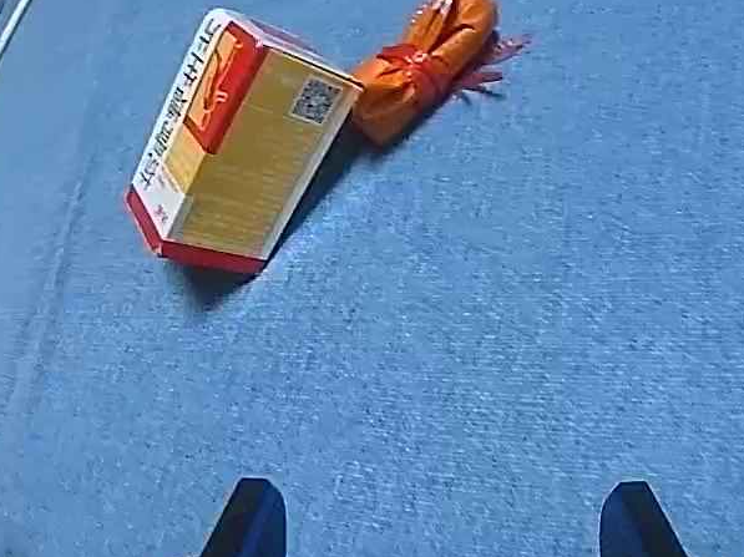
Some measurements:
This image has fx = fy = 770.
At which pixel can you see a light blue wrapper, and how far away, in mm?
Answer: I don't see a light blue wrapper.
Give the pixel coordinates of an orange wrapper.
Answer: <430, 59>
